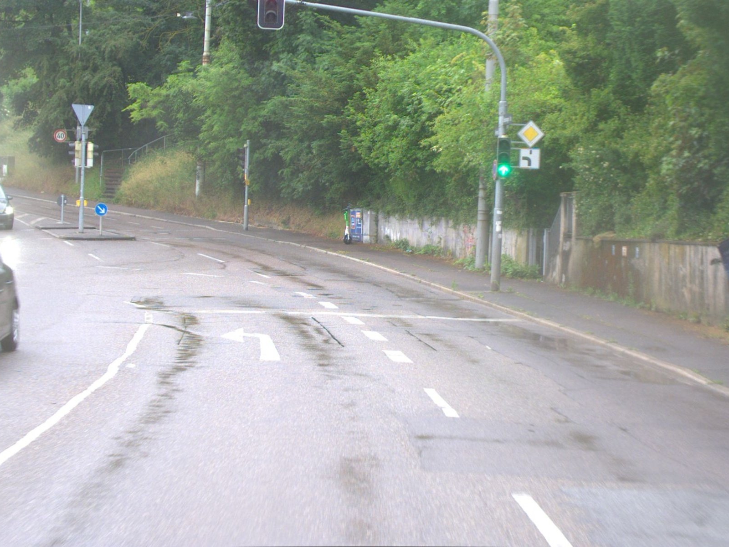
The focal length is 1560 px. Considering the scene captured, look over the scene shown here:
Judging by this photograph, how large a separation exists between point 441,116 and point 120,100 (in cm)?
3565

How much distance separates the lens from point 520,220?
38.1 meters

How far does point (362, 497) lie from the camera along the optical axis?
9.66m

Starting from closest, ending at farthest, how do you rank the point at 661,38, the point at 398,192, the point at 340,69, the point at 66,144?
the point at 661,38
the point at 398,192
the point at 340,69
the point at 66,144

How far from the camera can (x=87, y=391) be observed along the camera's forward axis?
15.8 meters

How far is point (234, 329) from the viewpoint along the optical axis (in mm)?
24255

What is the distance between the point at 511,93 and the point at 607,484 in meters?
25.0

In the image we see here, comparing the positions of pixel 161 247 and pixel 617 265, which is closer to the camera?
pixel 617 265

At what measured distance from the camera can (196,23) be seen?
74171mm

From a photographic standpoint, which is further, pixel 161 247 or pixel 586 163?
pixel 161 247

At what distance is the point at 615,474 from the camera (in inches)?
447

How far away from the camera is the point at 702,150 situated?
85.7 feet

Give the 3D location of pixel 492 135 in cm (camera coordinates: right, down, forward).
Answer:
(313, -336, 3835)

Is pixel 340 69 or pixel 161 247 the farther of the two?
pixel 340 69

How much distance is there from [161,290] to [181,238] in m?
22.5

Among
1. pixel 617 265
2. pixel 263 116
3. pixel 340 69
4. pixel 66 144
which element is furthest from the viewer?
pixel 66 144

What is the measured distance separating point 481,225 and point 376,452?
1196 inches

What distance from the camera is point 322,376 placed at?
1756cm

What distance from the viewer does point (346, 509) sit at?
9230 millimetres

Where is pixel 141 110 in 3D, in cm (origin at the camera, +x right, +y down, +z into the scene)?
(-1100, -797, 7680)

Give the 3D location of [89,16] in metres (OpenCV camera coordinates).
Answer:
(-13.21, -12.23, 74.73)

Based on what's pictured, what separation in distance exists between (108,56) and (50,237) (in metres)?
22.0

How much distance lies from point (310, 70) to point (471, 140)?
1549 centimetres
